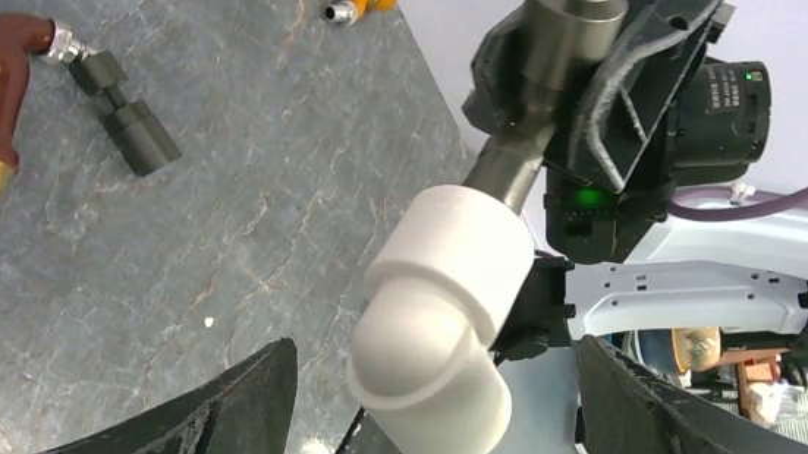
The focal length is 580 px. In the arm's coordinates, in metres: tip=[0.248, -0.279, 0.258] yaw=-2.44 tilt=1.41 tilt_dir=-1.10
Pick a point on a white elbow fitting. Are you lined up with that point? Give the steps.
White elbow fitting: at (437, 312)
Spot straight below the gripper: (24, 423)
Offset right in the picture ≈ -0.018 m (measured in the arm's xy plane; from this camera angle, the point appears right of the landing spot)
Offset up in the picture ≈ 0.001 m
Picture right, in the arm's axes = (cos(yaw), sin(yaw)) = (cos(-2.44), sin(-2.44)) = (-0.764, -0.645)
Picture up, in the arm's axes = (-sin(yaw), cos(yaw)) = (0.645, -0.764)
Move = offset right · picture right + offset up · picture up = -0.018 · (-0.764, -0.645) + 0.001 · (0.645, -0.764) = (0.014, 0.011) m
Goal = tip + move = (0.248, -0.279) + (0.014, 0.011) = (0.262, -0.268) m
Length of the move = √(0.014² + 0.011²) = 0.018 m
Lined up (within 0.02 m)? 0.018 < 0.02, so yes
